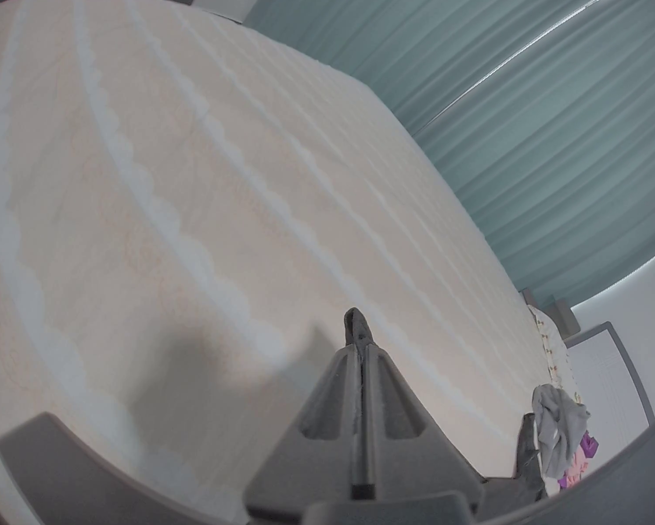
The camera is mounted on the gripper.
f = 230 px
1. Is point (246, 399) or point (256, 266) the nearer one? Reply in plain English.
Point (246, 399), I think.
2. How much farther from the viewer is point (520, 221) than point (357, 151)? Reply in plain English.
74.3 cm.
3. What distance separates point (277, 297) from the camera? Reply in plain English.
Point (277, 297) sits about 13.3 cm away.
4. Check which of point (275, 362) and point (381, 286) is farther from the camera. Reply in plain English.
Probably point (381, 286).
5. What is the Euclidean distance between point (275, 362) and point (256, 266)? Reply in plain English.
Looks like 5.5 cm.
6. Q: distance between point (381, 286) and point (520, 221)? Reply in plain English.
I get 143.3 cm.
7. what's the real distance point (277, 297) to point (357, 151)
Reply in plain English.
~27.6 cm
